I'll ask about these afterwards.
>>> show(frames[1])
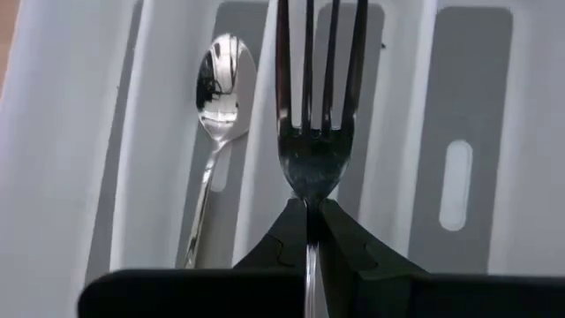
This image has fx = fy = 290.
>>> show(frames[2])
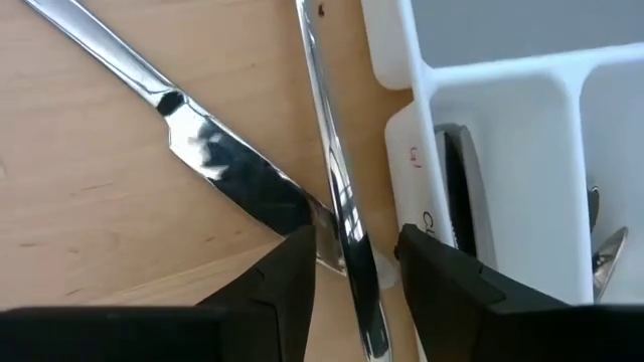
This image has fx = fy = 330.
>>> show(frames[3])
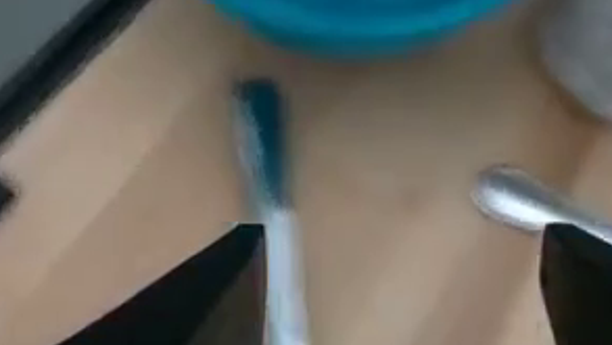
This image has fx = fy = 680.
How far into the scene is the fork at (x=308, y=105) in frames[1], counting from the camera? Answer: Close to 11.1 centimeters.
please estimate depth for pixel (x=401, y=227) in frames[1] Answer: 13.0 centimeters.
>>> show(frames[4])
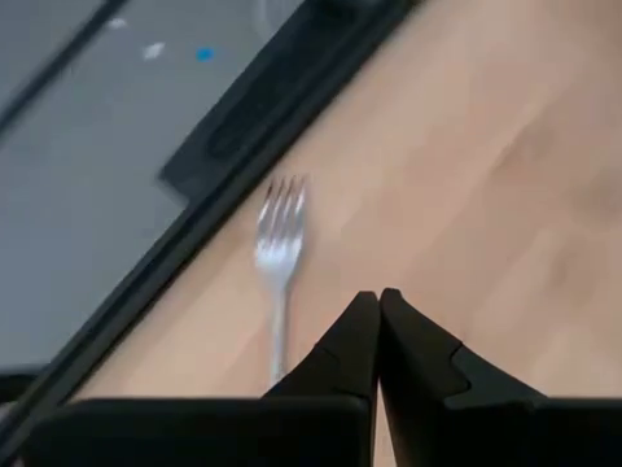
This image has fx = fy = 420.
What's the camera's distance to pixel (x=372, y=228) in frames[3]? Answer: It's about 23.8 centimeters away.
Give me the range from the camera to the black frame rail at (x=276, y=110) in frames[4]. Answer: 28.1 centimeters.
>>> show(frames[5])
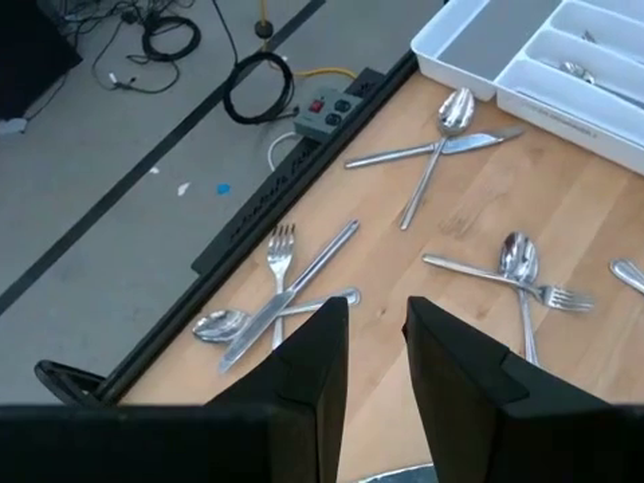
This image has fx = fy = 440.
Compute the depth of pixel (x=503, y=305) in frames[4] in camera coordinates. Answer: Pixel (x=503, y=305) in frames[4] sits about 24.6 centimeters away.
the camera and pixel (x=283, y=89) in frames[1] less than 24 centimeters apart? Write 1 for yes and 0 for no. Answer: 1
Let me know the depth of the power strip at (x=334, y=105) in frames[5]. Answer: That's 92.2 centimeters.
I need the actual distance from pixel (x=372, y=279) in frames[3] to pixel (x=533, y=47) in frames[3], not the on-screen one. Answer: 12.2 centimeters or so.
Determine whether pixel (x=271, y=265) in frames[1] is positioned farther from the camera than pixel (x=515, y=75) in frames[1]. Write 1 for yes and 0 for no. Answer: 0
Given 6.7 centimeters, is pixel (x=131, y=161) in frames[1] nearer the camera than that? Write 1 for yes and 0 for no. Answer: 0
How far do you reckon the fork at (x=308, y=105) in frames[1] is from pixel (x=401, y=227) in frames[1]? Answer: Approximately 7.0 centimeters.
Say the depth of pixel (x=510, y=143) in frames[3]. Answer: Roughly 25.6 centimeters from the viewpoint.
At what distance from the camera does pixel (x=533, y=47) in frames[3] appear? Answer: Somewhere near 27.5 centimeters.
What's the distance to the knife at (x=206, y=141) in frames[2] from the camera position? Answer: Roughly 11.3 centimeters.
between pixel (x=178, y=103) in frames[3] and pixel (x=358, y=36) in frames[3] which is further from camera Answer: Farther: pixel (x=178, y=103) in frames[3]
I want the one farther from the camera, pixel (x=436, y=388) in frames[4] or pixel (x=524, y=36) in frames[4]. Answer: Pixel (x=524, y=36) in frames[4] is further.
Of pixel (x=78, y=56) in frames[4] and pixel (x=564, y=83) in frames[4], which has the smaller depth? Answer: Pixel (x=564, y=83) in frames[4] is closer.
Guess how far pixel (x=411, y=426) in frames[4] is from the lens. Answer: 7.7 centimeters.
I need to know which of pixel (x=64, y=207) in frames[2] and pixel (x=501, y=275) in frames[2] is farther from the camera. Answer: Pixel (x=64, y=207) in frames[2] is further away.
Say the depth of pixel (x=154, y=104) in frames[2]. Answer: About 11.0 centimeters.
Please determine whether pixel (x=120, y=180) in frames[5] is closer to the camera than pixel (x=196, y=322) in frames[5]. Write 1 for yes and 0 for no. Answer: 0
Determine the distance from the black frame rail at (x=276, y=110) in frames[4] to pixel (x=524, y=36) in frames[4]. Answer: Approximately 17.5 centimeters.
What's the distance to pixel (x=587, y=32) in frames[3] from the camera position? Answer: It's 23.4 centimeters away.
